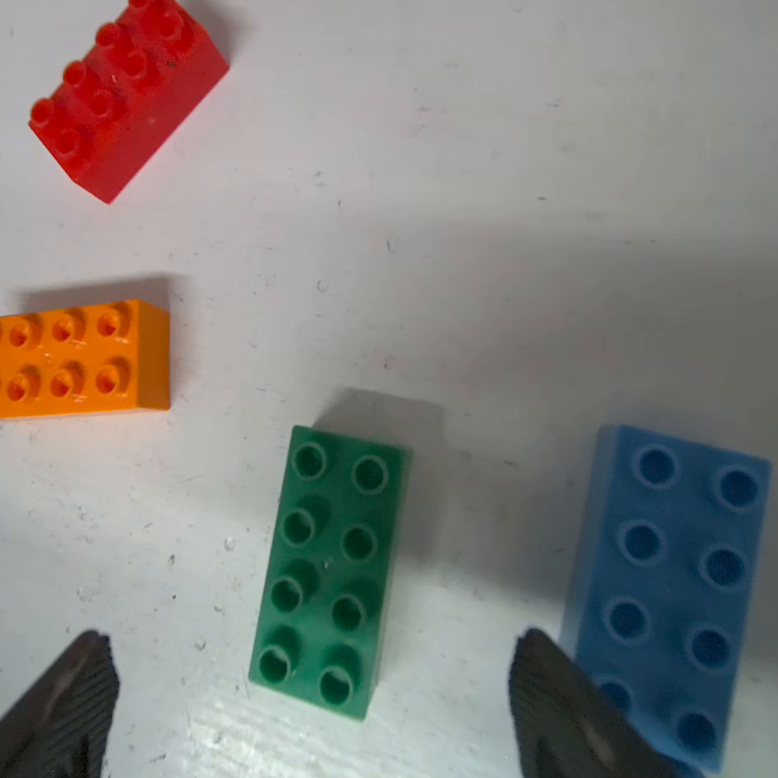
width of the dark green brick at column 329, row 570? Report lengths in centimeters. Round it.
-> 3 cm
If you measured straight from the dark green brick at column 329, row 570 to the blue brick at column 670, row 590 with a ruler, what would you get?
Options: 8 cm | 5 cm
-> 8 cm
